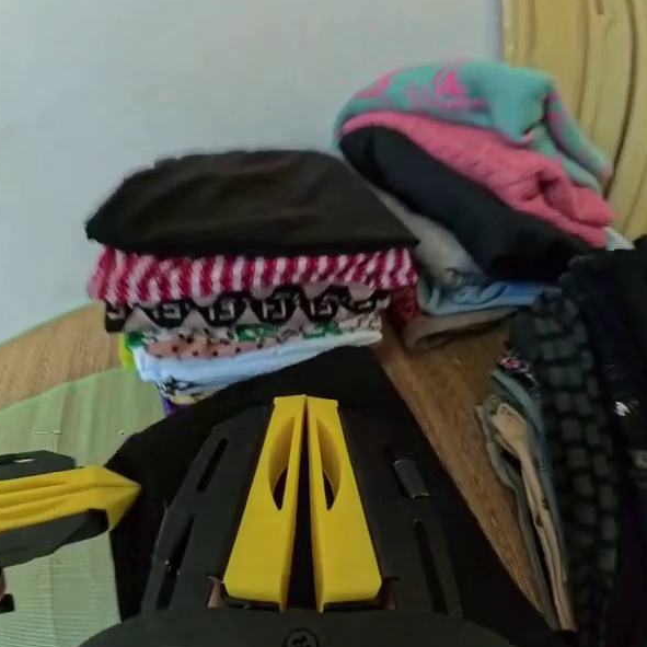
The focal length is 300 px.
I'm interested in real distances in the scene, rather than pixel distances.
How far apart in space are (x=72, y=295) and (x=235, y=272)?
96.6 cm

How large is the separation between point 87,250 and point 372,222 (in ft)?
3.204

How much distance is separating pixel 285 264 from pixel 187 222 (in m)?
0.114

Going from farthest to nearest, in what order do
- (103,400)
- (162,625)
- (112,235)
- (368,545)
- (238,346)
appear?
(103,400) > (238,346) > (112,235) > (368,545) > (162,625)

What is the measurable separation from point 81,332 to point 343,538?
1191 mm

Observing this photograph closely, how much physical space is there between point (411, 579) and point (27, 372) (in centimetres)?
128.8

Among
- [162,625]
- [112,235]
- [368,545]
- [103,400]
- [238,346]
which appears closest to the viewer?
[162,625]

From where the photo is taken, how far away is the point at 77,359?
31.46 inches

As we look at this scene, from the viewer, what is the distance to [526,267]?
0.370 metres

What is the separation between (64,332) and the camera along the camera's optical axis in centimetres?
90.6

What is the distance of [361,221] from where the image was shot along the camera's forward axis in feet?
1.119

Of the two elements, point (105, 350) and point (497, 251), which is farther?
point (105, 350)

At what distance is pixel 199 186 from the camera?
1.189 feet

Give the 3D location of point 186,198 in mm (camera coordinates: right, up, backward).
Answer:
(-156, 156, -340)

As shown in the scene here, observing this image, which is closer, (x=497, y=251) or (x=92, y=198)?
(x=497, y=251)

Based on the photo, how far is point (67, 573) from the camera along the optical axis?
0.334m

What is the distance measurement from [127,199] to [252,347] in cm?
24.9

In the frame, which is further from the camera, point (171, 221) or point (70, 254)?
point (70, 254)

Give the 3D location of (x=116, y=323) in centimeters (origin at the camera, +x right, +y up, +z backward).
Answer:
(-24.2, 1.3, -31.7)

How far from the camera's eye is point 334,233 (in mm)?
321

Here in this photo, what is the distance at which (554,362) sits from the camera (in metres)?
0.283

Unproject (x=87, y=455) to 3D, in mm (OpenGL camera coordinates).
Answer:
(-585, -286, -562)

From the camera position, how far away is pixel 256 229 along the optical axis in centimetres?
31.6
